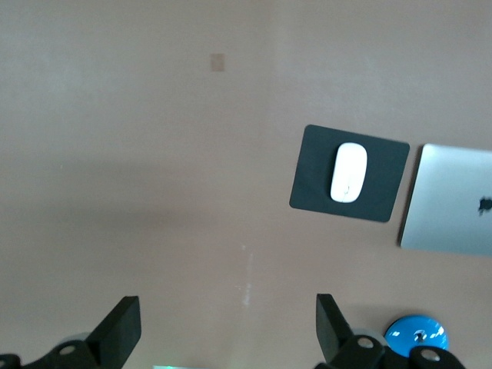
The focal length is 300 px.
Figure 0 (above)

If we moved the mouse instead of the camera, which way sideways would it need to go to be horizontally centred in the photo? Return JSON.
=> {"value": "left"}
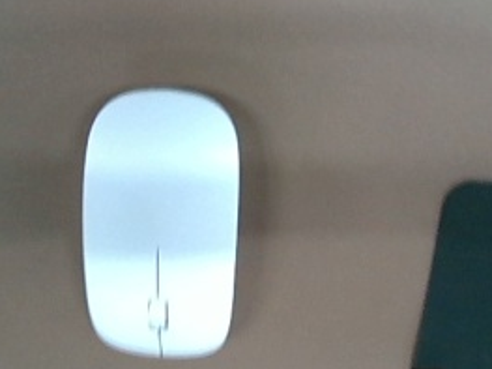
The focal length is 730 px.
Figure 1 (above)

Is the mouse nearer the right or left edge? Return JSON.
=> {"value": "left"}
